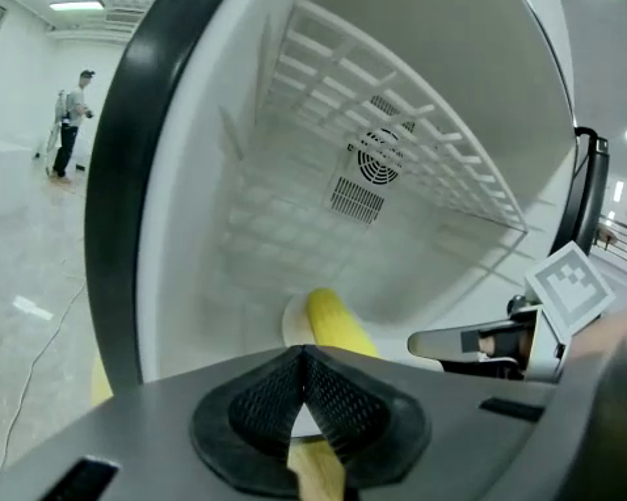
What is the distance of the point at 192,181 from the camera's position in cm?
6.0

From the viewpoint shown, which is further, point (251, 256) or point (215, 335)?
point (251, 256)

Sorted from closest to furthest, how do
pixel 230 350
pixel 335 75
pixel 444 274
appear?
pixel 335 75 → pixel 230 350 → pixel 444 274

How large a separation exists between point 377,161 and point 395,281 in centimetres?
23.2

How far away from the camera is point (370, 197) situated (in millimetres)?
304

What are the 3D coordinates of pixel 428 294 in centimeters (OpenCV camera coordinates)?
(21.2, 8.1, 33.8)

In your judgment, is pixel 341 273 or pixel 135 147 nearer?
pixel 135 147

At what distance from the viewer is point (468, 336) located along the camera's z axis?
141mm

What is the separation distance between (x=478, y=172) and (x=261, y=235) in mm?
263

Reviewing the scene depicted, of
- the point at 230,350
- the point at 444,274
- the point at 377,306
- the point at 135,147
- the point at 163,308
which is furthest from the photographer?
the point at 377,306

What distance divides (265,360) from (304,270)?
22.9 centimetres

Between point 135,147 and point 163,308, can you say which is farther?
point 163,308

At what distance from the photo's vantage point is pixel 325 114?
0.610 ft

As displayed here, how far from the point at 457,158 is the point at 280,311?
272 mm

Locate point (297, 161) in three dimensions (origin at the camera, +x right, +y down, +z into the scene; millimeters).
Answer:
(-21, -118, 250)

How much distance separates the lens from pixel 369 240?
13.12 inches

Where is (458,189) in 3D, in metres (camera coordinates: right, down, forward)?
(0.189, -0.079, 0.223)

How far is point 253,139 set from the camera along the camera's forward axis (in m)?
0.218

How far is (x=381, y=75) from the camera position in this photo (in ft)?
0.750

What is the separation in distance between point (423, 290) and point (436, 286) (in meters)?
0.028

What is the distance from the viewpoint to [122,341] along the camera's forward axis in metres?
0.053

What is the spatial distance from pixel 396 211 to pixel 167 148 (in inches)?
13.52

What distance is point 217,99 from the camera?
0.167 feet
